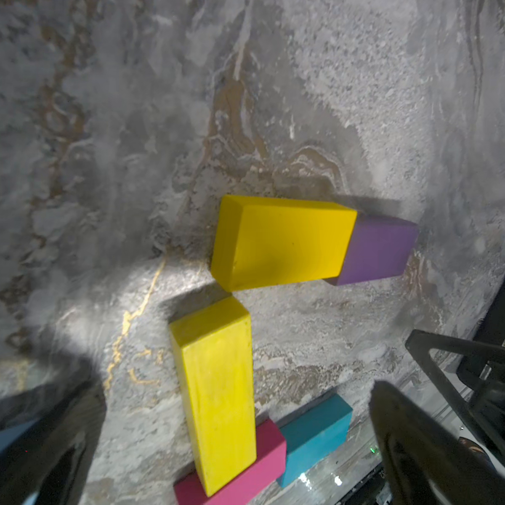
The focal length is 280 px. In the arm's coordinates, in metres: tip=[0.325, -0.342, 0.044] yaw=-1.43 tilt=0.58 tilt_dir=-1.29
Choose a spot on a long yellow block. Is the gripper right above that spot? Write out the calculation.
Long yellow block: at (210, 337)
Where the gripper would land: (214, 367)
Gap right in the image ≈ -0.001 m
Gap up in the image ≈ 0.013 m
Image right, in the arm's axes = (cos(yaw), sin(yaw)) = (cos(-1.43), sin(-1.43)) = (0.140, -0.990)
Image up, in the arm's axes = (-sin(yaw), cos(yaw)) = (0.990, 0.140)
Move = gap right × image right + gap up × image up = -0.001 × (0.140, -0.990) + 0.013 × (0.990, 0.140) = (0.013, 0.003) m
Goal = tip + move = (0.325, -0.342) + (0.013, 0.003) = (0.338, -0.339) m
Distance to move = √(0.013² + 0.003²) = 0.013 m
Lined up (within 0.02 m)? 0.013 < 0.02, so yes
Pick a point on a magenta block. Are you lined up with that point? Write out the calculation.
Magenta block: at (266, 469)
Where the gripper would land: (214, 367)
Gap right in the image ≈ 0.029 m
Gap up in the image ≈ -0.084 m
Image right, in the arm's axes = (cos(yaw), sin(yaw)) = (cos(-1.43), sin(-1.43)) = (0.140, -0.990)
Image up, in the arm's axes = (-sin(yaw), cos(yaw)) = (0.990, 0.140)
Move = gap right × image right + gap up × image up = 0.029 × (0.140, -0.990) + (-0.084) × (0.990, 0.140) = (-0.079, -0.040) m
Goal = tip + move = (0.325, -0.342) + (-0.079, -0.040) = (0.246, -0.382) m
Distance to move = √((-0.079)² + (-0.040)²) = 0.089 m
Lined up (within 0.02 m)? 0.089 ≥ 0.02, so no
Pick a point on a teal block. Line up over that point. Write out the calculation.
Teal block: at (314, 434)
Where the gripper would land: (214, 367)
Gap right in the image ≈ 0.066 m
Gap up in the image ≈ -0.087 m
Image right, in the arm's axes = (cos(yaw), sin(yaw)) = (cos(-1.43), sin(-1.43)) = (0.140, -0.990)
Image up, in the arm's axes = (-sin(yaw), cos(yaw)) = (0.990, 0.140)
Move = gap right × image right + gap up × image up = 0.066 × (0.140, -0.990) + (-0.087) × (0.990, 0.140) = (-0.077, -0.078) m
Goal = tip + move = (0.325, -0.342) + (-0.077, -0.078) = (0.248, -0.420) m
Distance to move = √((-0.077)² + (-0.078)²) = 0.110 m
Already lined up (within 0.02 m)? 0.110 ≥ 0.02, so no
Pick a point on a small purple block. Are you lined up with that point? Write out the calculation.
Small purple block: at (381, 240)
Where the gripper would land: (214, 367)
Gap right in the image ≈ 0.094 m
Gap up in the image ≈ 0.029 m
Image right, in the arm's axes = (cos(yaw), sin(yaw)) = (cos(-1.43), sin(-1.43)) = (0.140, -0.990)
Image up, in the arm's axes = (-sin(yaw), cos(yaw)) = (0.990, 0.140)
Move = gap right × image right + gap up × image up = 0.094 × (0.140, -0.990) + 0.029 × (0.990, 0.140) = (0.042, -0.089) m
Goal = tip + move = (0.325, -0.342) + (0.042, -0.089) = (0.367, -0.431) m
Distance to move = √(0.042² + (-0.089)²) = 0.098 m
Lined up (within 0.02 m)? 0.098 ≥ 0.02, so no
